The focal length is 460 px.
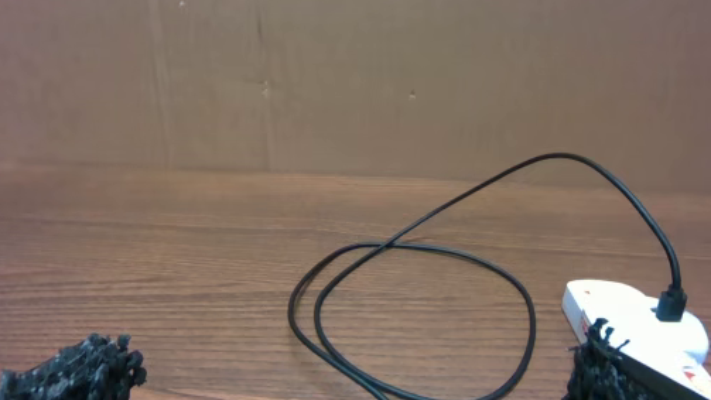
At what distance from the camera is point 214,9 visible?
56.4cm

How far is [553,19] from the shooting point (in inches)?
20.99

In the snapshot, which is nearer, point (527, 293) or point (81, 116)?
point (527, 293)

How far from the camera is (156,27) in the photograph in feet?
1.902

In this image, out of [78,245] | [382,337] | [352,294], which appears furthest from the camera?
[78,245]

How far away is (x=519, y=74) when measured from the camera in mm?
564

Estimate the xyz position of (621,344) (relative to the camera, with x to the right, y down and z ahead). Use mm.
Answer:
(166, 90, 286)

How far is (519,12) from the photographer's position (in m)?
0.533

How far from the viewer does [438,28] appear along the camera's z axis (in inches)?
21.64

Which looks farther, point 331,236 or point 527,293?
point 331,236

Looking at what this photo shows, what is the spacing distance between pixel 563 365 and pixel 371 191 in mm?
317

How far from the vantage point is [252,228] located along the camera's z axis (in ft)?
1.663

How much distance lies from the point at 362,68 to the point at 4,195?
48.1 cm

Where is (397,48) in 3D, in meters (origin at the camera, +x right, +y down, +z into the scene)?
(0.052, -0.187, 0.565)

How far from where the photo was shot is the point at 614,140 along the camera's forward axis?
1.935ft

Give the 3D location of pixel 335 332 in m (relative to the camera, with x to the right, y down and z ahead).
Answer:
(-0.016, 0.104, 0.362)

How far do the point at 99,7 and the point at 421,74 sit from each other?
41.8cm

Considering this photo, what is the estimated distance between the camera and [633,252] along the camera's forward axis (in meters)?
0.471

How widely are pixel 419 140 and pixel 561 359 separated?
34.5 cm

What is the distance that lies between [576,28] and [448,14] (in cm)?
15.0

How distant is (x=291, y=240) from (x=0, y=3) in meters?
0.502

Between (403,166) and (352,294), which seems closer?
(352,294)

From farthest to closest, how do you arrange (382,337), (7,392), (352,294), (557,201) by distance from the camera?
(557,201), (352,294), (382,337), (7,392)
